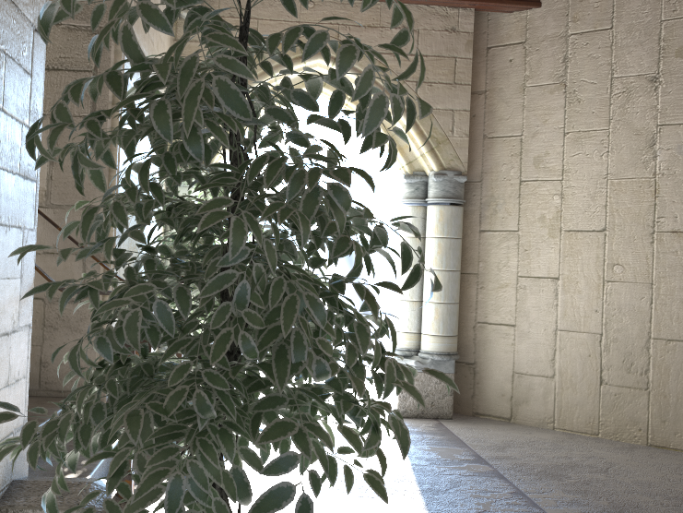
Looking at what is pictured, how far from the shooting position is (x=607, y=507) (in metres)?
3.75

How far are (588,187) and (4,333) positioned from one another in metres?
4.36

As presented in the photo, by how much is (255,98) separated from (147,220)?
0.47 m

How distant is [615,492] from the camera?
13.3ft

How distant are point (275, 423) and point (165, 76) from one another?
519mm

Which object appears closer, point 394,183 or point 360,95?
point 360,95

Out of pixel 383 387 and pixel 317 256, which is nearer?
pixel 383 387

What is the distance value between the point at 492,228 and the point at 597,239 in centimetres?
78

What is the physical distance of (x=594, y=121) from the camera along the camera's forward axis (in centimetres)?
554

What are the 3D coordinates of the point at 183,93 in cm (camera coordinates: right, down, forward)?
(-22, -23, 115)

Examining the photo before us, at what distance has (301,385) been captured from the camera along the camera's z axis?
1.48 metres

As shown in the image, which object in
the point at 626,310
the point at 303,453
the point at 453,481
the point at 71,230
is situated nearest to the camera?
the point at 303,453

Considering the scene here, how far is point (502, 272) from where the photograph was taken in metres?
5.91

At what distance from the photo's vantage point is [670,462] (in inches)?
188

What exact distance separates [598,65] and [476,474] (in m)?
2.91

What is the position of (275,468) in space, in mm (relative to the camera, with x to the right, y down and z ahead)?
(-95, 301, 1159)

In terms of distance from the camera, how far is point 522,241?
583 cm

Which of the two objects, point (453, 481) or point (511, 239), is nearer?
point (453, 481)

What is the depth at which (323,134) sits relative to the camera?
25.1 feet

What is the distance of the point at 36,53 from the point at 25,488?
1.17m

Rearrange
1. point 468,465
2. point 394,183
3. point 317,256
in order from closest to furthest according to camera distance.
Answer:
point 317,256
point 468,465
point 394,183

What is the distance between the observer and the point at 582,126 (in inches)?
220

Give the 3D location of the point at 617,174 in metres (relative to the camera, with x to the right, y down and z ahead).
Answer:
(1.81, -0.54, 5.43)
